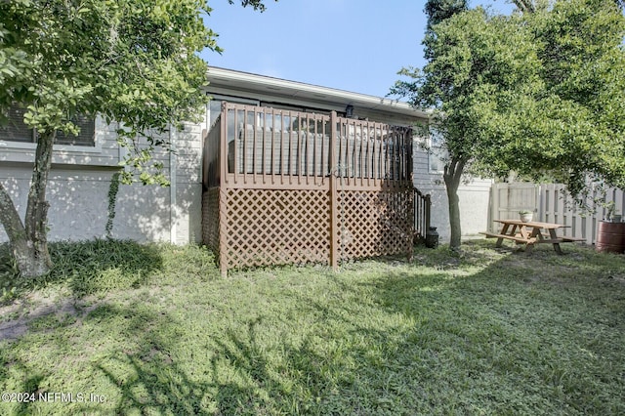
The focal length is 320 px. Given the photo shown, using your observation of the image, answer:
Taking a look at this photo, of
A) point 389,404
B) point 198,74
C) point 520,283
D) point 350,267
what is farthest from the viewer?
point 350,267

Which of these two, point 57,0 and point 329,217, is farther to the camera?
point 329,217

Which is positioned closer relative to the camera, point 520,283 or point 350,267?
point 520,283

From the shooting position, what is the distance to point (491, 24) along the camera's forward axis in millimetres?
6074

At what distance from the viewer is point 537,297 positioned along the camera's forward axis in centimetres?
423

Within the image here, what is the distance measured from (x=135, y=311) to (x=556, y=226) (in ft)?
26.3

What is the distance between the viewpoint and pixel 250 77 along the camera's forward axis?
256 inches

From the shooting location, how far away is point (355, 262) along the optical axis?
20.4 ft

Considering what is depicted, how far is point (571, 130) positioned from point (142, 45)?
20.0ft

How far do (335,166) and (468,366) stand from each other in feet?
12.3

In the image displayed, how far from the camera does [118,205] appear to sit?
6180mm

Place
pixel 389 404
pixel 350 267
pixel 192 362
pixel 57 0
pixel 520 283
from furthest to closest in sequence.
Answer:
pixel 350 267, pixel 520 283, pixel 57 0, pixel 192 362, pixel 389 404

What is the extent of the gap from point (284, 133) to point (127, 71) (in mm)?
2561

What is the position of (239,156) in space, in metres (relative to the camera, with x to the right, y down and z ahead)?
(-1.16, -0.82, 5.14)

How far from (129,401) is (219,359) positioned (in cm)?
65

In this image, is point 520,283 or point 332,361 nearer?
point 332,361

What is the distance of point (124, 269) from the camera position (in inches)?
179

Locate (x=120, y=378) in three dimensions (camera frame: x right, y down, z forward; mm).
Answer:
(-1404, 1247, 2348)

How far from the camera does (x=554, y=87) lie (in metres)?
5.57

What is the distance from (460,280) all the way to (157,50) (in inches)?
205

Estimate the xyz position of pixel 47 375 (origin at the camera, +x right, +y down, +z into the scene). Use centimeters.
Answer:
(-196, 124, 238)

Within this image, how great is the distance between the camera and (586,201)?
824 centimetres

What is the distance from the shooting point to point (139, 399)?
83.9 inches
